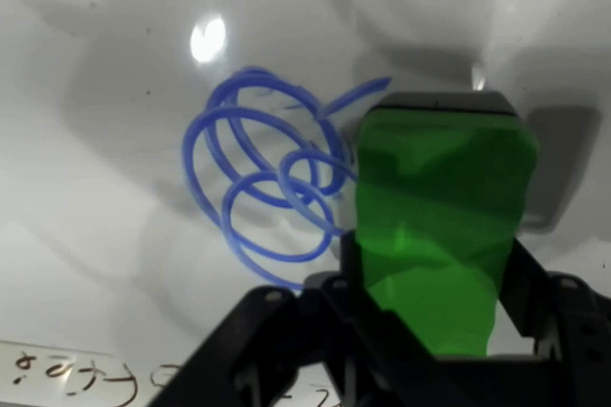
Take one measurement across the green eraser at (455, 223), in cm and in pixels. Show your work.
Physical size ≈ 5.3 cm
Edge pixels: (357, 222), (518, 225)
Size in the image = √((518 - 357)² + (225 - 222)²) = 161 px
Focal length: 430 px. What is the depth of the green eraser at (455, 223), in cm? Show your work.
Depth = focal length × physical size / size in the image = 430 × 5.3 / 161 = 14.2 cm
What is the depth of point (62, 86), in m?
0.143
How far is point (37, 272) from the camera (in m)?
0.184
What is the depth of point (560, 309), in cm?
10.6
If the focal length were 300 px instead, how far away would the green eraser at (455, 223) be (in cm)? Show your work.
Depth = focal length × physical size / size in the image = 300 × 5.3 / 161 = 9.9 cm
